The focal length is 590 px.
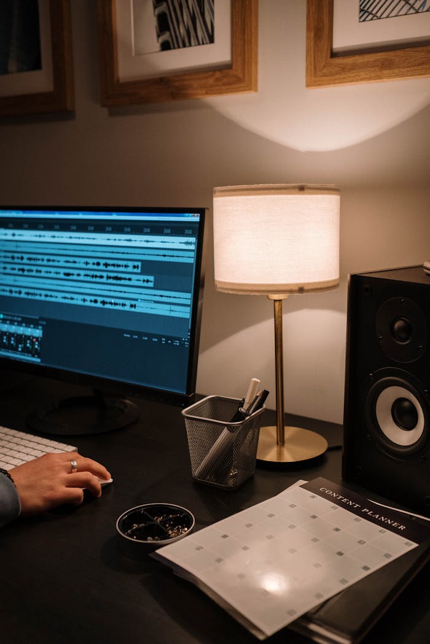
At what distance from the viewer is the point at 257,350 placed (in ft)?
4.49

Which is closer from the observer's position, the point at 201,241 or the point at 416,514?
the point at 416,514

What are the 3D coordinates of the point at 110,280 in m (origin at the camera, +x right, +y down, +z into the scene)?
(-0.21, -0.08, 1.20)

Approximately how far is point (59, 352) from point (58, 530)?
0.51 meters

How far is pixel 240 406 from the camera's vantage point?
1023mm

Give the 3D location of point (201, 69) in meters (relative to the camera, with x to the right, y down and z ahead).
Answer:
(-0.03, -0.57, 1.32)

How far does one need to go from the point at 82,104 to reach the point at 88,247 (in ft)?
1.82

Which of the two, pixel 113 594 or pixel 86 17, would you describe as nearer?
pixel 113 594

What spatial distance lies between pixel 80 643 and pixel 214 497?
35 centimetres

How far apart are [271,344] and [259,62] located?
61 centimetres

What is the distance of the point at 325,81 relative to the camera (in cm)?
115

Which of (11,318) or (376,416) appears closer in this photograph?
(376,416)

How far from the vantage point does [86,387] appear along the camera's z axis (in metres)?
1.51

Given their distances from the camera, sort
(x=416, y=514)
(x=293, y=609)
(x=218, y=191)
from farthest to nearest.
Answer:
(x=218, y=191), (x=416, y=514), (x=293, y=609)

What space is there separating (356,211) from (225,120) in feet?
1.24

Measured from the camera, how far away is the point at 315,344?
50.6 inches

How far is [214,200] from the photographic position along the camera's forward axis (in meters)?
1.04

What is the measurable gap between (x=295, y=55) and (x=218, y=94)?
0.19 m

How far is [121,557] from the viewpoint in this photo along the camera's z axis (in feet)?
2.54

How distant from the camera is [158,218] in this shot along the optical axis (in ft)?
3.68

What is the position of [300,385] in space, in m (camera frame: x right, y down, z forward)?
(0.19, 0.14, 1.32)

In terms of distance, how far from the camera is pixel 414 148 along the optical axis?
43.3 inches

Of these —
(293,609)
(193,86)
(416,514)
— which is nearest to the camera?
(293,609)
